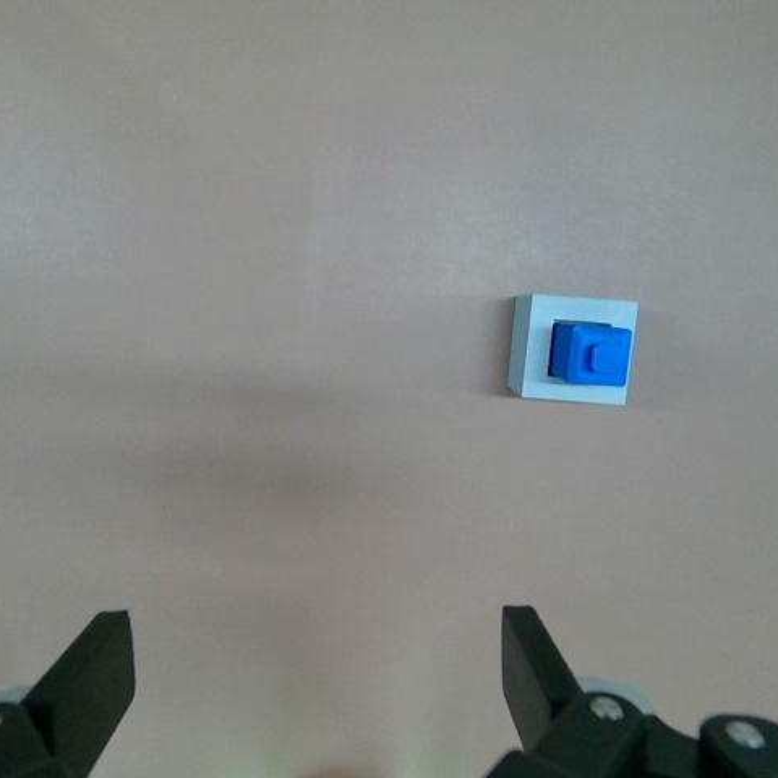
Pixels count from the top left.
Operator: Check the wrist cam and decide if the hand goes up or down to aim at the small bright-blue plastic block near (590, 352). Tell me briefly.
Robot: Up, in its own frame.
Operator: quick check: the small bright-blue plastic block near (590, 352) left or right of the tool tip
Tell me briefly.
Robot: Right for the small bright-blue plastic block near (590, 352).
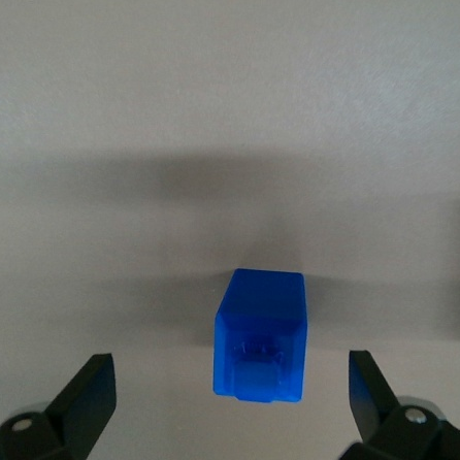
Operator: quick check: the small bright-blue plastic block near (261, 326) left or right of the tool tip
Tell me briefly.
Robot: Right for the small bright-blue plastic block near (261, 326).
